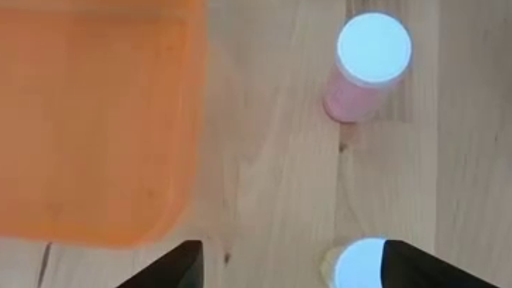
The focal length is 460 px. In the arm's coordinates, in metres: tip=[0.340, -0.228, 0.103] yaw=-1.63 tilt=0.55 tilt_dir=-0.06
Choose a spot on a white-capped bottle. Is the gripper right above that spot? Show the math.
White-capped bottle: pixel (360, 276)
Spot straight below the gripper: (270, 274)
Gap right in the picture ≈ 0.027 m
Gap up in the picture ≈ -0.001 m
Picture right, in the arm's axes = (cos(yaw), sin(yaw)) = (cos(-1.63), sin(-1.63)) = (-0.059, -0.998)
Picture up, in the arm's axes = (-sin(yaw), cos(yaw)) = (0.998, -0.059)
Move = gap right × picture right + gap up × picture up = 0.027 × (-0.059, -0.998) + (-0.001) × (0.998, -0.059) = (-0.003, -0.027) m
Target = tip + move = (0.340, -0.228) + (-0.003, -0.027) = (0.337, -0.255) m
Distance to move = √((-0.003)² + (-0.027)²) = 0.027 m
Lined up (within 0.02 m)? 0.027 ≥ 0.02, so no
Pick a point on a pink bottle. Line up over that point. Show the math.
Pink bottle: pixel (371, 62)
Spot straight below the gripper: (270, 274)
Gap right in the picture ≈ 0.035 m
Gap up in the picture ≈ 0.073 m
Picture right, in the arm's axes = (cos(yaw), sin(yaw)) = (cos(-1.63), sin(-1.63)) = (-0.059, -0.998)
Picture up, in the arm's axes = (-sin(yaw), cos(yaw)) = (0.998, -0.059)
Move = gap right × picture right + gap up × picture up = 0.035 × (-0.059, -0.998) + 0.073 × (0.998, -0.059) = (0.071, -0.039) m
Target = tip + move = (0.340, -0.228) + (0.071, -0.039) = (0.411, -0.267) m
Distance to move = √(0.071² + (-0.039)²) = 0.081 m
Already lined up (within 0.02 m)? 0.081 ≥ 0.02, so no
